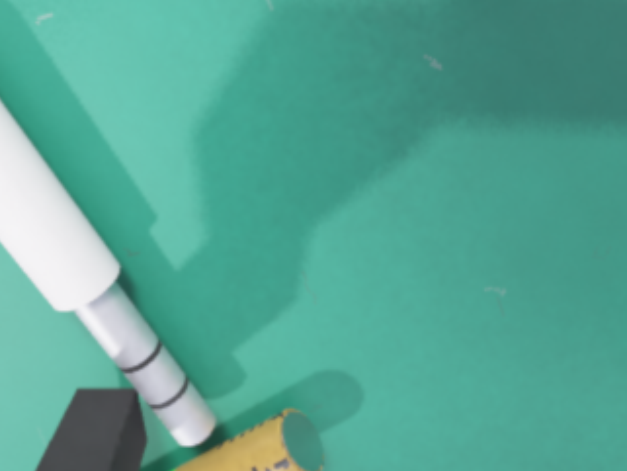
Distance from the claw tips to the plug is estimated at 62 mm.
